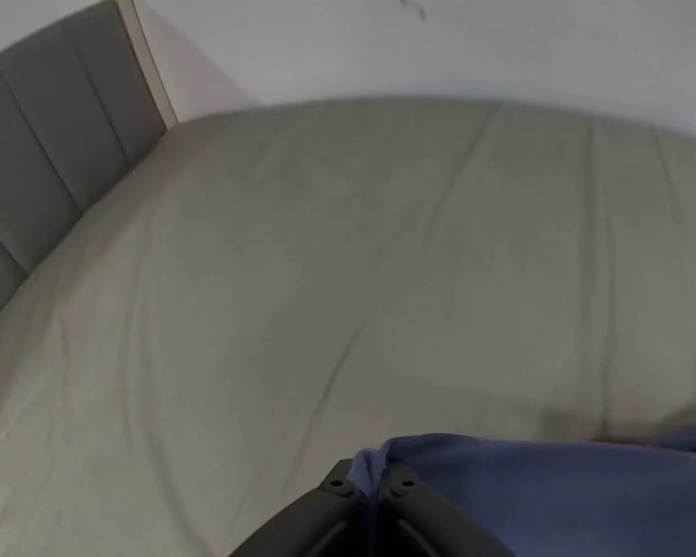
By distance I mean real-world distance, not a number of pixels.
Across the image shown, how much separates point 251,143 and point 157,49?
0.460 meters

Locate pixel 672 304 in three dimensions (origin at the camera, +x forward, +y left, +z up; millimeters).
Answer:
(241, -291, -18)

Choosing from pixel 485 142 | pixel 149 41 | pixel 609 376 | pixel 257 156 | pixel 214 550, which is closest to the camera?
pixel 214 550

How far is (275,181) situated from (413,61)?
38.0cm

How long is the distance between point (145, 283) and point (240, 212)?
14.0cm

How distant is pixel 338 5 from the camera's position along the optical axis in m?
0.563

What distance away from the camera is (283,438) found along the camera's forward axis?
22.9cm

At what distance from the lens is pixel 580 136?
0.463m

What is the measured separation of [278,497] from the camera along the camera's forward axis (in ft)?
0.658

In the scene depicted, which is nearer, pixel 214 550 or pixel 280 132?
pixel 214 550

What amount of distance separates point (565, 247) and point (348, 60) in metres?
0.559

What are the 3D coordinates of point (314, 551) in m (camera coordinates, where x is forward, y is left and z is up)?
(0.061, 0.008, -0.055)

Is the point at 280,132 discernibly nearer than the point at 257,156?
No

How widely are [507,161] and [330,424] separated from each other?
1.257 ft

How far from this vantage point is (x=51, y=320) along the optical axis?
1.202 ft

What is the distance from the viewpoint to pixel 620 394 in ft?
0.664

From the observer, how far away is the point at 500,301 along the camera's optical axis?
0.277 meters

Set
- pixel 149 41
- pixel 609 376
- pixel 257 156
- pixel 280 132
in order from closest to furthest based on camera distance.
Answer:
pixel 609 376 → pixel 257 156 → pixel 280 132 → pixel 149 41

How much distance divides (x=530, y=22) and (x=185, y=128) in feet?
2.421

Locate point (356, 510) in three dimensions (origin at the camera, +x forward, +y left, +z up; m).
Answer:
(0.078, -0.001, -0.057)

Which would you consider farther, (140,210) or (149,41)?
(149,41)

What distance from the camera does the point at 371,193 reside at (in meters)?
0.410

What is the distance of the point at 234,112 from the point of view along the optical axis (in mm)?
738
